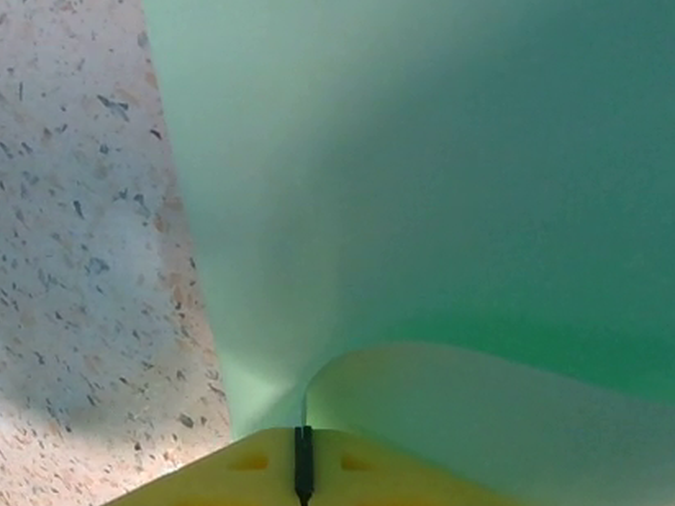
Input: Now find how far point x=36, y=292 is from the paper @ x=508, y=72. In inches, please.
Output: Around 4.5 in
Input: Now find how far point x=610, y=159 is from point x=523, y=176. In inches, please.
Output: Around 0.4 in
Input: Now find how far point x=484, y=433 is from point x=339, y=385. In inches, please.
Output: Around 0.9 in
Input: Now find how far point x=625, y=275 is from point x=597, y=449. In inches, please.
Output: Around 1.0 in
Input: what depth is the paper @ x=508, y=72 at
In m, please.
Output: Around 0.069 m
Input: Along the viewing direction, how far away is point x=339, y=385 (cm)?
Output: Around 10.3 cm
